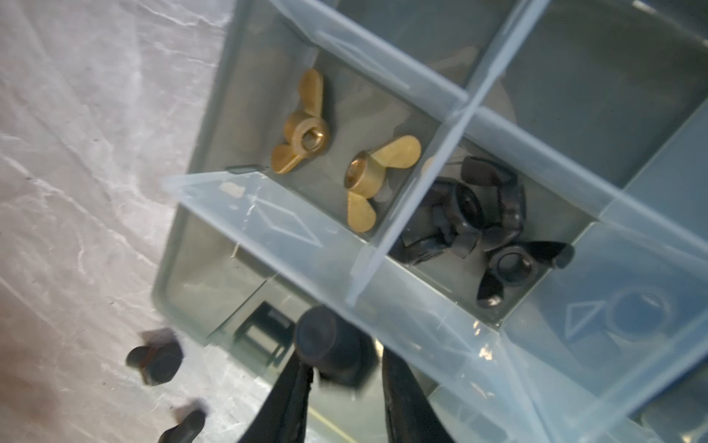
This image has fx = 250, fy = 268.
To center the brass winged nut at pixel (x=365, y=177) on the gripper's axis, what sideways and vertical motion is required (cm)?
1.0 centimeters right, 5.3 centimeters up
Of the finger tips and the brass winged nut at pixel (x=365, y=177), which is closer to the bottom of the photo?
the finger tips
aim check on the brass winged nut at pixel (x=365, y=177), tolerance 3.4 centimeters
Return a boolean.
false
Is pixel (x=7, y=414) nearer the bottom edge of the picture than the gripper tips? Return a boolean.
true
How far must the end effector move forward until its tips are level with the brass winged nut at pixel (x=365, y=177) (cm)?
about 4.0 centimeters
